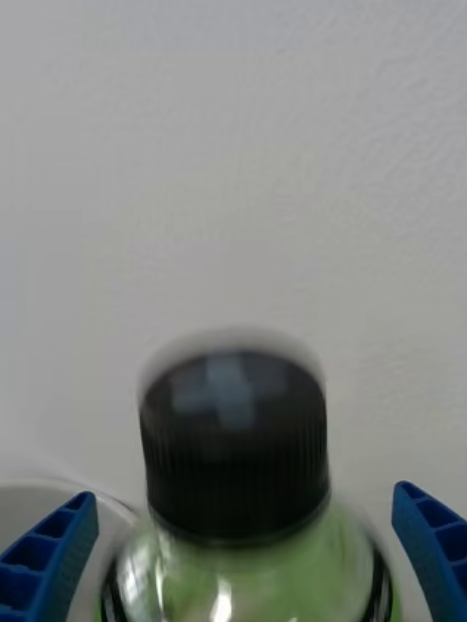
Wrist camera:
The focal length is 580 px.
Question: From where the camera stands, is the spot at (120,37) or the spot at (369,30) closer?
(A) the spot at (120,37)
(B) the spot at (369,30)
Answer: B

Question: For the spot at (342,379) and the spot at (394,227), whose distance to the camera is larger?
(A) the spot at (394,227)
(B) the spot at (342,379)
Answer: B

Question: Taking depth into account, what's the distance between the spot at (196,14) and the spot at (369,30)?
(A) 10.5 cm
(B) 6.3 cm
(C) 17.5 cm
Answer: B

